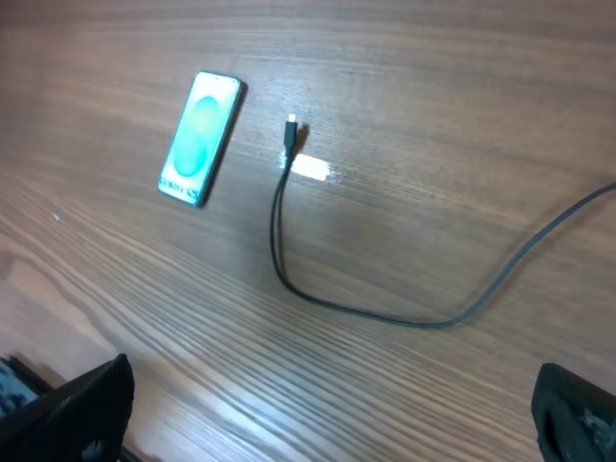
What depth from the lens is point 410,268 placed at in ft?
1.12

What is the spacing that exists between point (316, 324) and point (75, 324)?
0.34 metres

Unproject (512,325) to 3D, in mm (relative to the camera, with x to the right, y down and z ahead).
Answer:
(152, 70, 299)

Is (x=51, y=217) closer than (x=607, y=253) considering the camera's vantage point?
No

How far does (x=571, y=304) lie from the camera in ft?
0.93

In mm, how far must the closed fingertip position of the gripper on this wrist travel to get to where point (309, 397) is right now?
298

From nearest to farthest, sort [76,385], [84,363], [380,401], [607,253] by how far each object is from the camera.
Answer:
[76,385], [607,253], [380,401], [84,363]

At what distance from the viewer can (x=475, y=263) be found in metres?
0.32

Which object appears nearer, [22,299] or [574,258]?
[574,258]

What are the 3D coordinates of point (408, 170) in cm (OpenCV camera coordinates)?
(8.7, -5.2, 35.1)

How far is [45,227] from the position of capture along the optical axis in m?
0.59

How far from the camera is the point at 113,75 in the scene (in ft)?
1.83

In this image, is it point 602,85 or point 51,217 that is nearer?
point 602,85

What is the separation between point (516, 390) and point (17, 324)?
2.057 feet

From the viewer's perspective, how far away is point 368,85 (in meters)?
0.38

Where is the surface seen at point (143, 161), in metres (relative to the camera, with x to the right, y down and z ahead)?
(-0.197, -0.084, 0.511)

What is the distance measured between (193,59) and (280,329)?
1.071 ft

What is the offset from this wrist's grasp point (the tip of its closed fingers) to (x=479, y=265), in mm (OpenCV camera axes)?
(127, -8, 220)

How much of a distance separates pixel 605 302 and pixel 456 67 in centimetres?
21.5

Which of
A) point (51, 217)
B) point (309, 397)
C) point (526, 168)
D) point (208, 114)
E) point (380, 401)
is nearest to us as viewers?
point (526, 168)

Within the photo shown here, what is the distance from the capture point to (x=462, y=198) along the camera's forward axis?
32.7 cm

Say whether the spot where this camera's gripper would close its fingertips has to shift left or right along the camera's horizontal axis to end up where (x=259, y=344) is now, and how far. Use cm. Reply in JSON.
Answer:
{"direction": "left", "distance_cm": 5.1}

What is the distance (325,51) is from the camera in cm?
40.6

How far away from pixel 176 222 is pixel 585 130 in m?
0.40

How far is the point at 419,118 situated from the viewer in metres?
0.35

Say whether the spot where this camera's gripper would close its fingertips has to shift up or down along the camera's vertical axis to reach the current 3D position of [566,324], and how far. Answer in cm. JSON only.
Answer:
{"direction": "down", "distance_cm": 3.1}

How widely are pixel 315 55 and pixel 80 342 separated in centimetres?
43.7
